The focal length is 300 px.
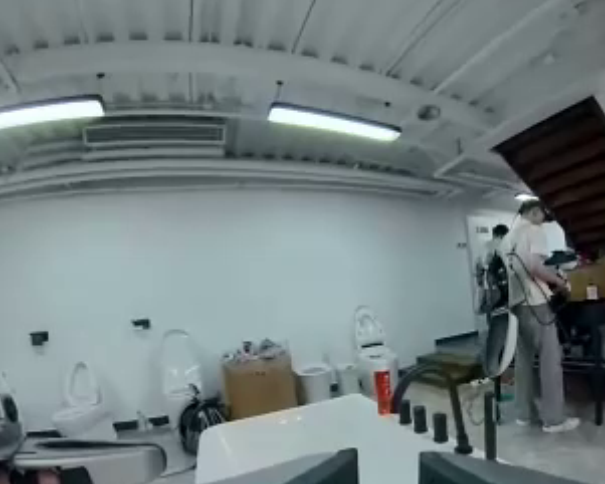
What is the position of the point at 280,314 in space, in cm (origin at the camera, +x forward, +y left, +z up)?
(432.5, 33.5, -102.3)

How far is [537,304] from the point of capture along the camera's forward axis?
1.94m

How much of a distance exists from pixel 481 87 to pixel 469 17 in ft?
3.74

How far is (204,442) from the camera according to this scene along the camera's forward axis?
1289mm

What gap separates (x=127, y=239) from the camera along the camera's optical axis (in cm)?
403.6

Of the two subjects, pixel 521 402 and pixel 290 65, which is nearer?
pixel 521 402

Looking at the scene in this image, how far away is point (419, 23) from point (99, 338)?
197.01 inches

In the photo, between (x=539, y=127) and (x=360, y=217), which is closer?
(x=539, y=127)

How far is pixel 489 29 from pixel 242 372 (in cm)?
418.3

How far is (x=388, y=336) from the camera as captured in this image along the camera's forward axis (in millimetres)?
4692

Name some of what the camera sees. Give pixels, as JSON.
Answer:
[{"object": "fittings", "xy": [443, 422]}]

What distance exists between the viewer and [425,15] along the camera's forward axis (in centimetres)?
226.9

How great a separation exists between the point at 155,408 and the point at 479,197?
22.996 feet

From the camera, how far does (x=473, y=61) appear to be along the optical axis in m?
2.34

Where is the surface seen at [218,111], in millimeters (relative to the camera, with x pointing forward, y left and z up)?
(3287, 932, 1408)

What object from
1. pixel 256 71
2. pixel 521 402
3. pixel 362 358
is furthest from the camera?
pixel 362 358

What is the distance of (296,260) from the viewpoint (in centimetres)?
456.0

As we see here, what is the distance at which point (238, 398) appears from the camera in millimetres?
2998
